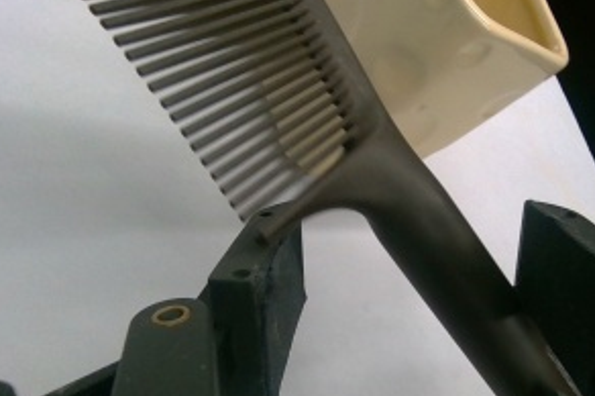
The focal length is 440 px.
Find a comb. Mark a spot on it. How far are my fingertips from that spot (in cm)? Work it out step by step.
Where the fingertips would meet: at (406, 256), depth ≈ 11.2 cm
Comb: at (239, 52), depth ≈ 8.3 cm
Forward = object depth - fingertip depth = 8.3 - 11.2 = -2.9 cm
Right of the fingertips ≈ -3.4 cm
Down from the fingertips ≈ -4.0 cm
Straight-line distance = √(forward² + right² + down²) = √((-2.9)² + (-3.4)² + (-4.0)²) = 6.0 cm
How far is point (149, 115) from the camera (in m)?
0.175
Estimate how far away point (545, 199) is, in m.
0.385
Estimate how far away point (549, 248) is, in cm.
9.3
